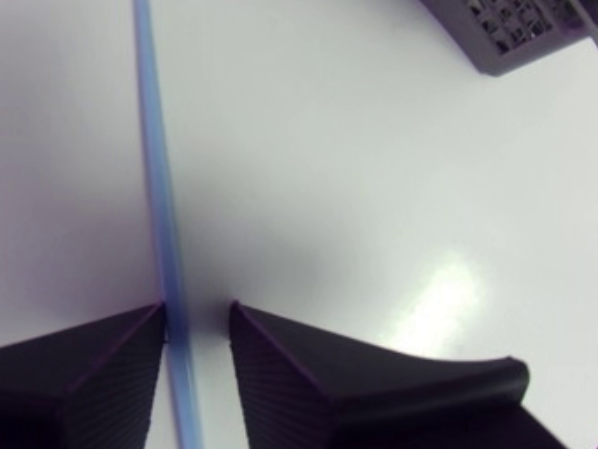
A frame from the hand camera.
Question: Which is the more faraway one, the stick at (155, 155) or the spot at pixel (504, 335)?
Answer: the spot at pixel (504, 335)

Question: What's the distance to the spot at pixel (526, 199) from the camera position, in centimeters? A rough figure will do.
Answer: 13 centimeters

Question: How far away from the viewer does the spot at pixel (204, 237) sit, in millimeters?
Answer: 111 millimeters

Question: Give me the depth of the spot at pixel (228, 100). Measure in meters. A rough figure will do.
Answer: 0.11 meters

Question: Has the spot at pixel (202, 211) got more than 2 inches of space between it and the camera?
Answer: yes

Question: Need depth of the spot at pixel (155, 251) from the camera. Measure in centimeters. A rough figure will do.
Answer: 11 centimeters

